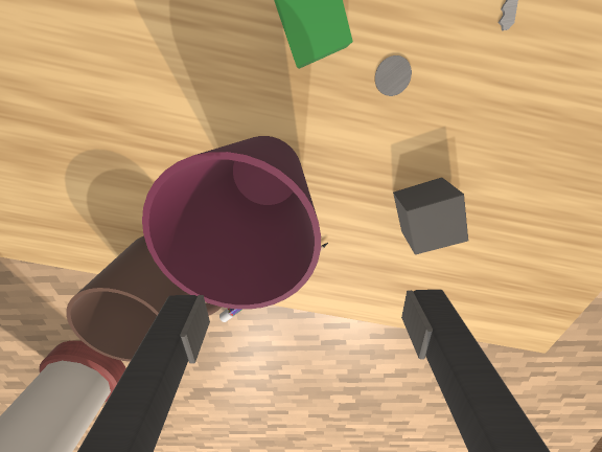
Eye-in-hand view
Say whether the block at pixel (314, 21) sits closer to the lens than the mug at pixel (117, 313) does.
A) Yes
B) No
A)
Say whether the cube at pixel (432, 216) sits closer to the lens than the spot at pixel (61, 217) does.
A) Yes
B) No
A)
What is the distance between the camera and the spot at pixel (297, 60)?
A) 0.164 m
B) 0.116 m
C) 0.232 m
A)
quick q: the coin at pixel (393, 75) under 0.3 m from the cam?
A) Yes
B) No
A)
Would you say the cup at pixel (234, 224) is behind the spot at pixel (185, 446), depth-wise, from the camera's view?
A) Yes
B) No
B)
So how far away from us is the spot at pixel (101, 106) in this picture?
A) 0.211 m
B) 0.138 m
A)
